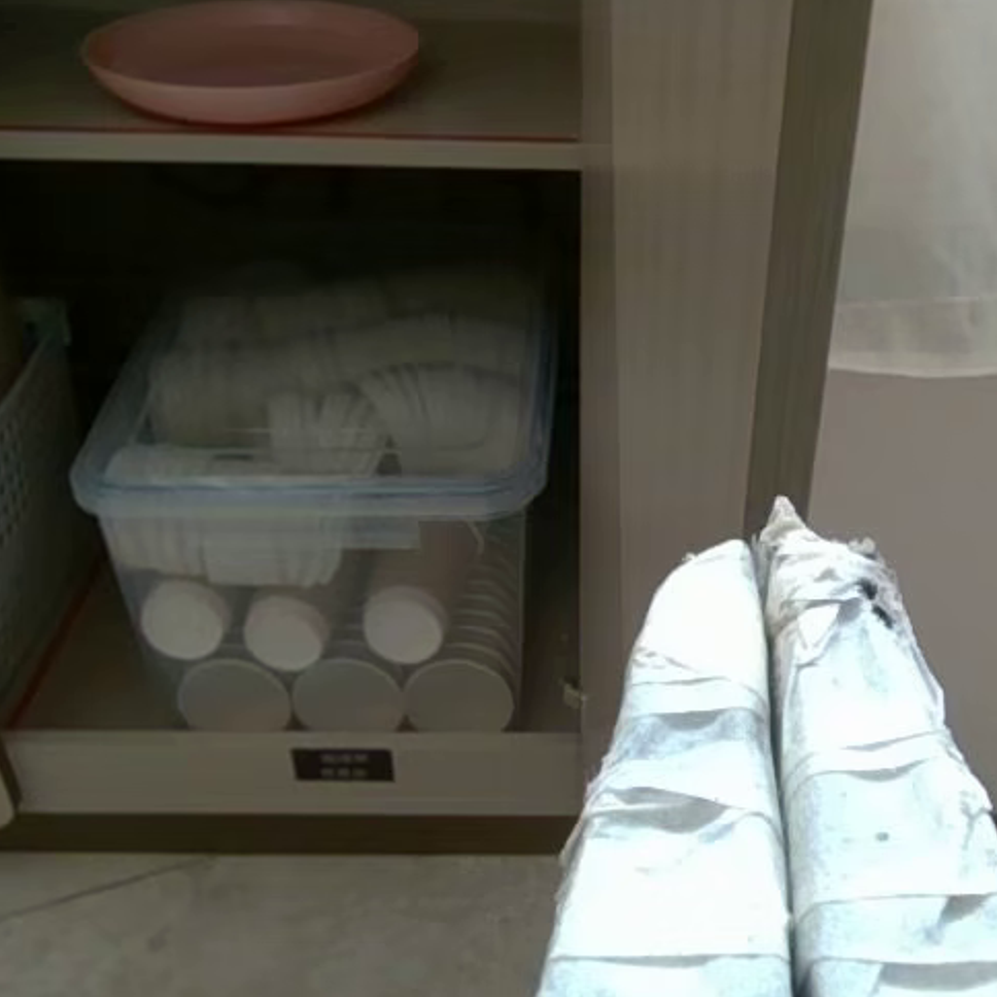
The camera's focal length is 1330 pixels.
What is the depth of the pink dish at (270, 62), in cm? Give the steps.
Real size: about 19.6 cm
Edge pixels: (85, 62), (415, 62)
Size in pixels = 415 - 85 = 330 px
Depth = focal length * real size / size in pixels = 1330 * 19.6 / 330 = 79.0 cm
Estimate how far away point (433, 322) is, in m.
1.030
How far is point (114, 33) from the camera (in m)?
0.812
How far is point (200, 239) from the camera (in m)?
1.133
